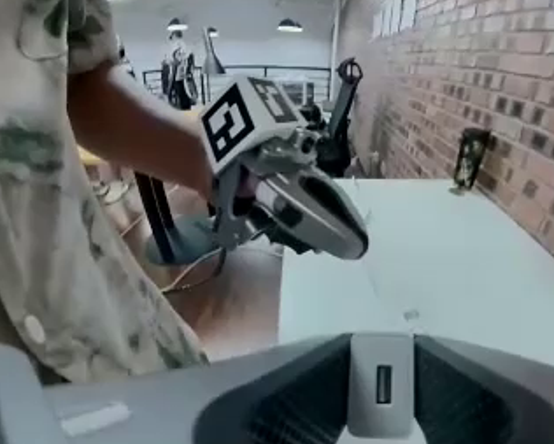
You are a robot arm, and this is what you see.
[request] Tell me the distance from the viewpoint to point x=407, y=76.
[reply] Estimated at 122.4cm.
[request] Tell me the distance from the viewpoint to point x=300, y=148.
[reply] Estimated at 25.4cm.
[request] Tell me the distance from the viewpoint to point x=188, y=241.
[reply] Estimated at 176.7cm.
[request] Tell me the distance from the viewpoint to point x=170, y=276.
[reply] Estimated at 150.3cm.
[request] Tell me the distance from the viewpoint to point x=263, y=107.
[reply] Estimated at 22.0cm.
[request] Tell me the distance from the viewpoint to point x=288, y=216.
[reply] Estimated at 22.1cm.
